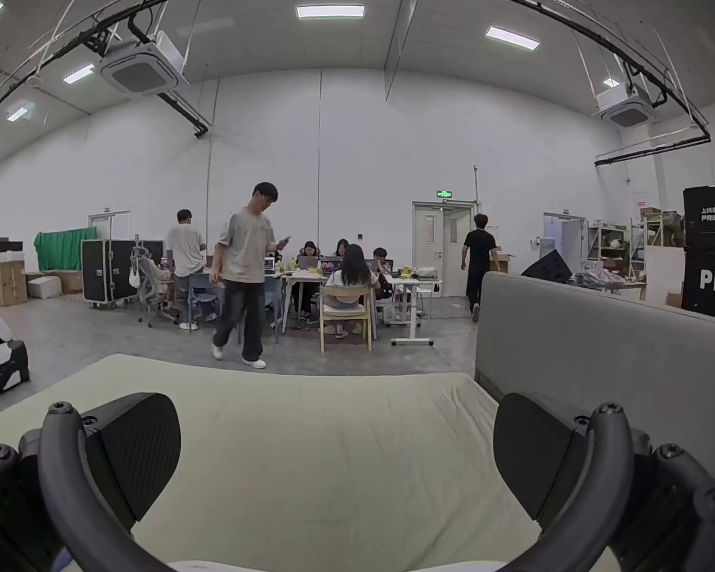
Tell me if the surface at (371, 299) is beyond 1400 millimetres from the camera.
yes

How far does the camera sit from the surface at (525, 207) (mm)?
Somewhere near 6378 millimetres.

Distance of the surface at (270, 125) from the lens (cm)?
I'd say 563.9 centimetres.

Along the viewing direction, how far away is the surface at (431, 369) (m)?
Depth: 2.613 metres.

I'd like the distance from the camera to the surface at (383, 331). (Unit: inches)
Somewhere near 156.0 inches.

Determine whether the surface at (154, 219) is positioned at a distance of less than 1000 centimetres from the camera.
yes

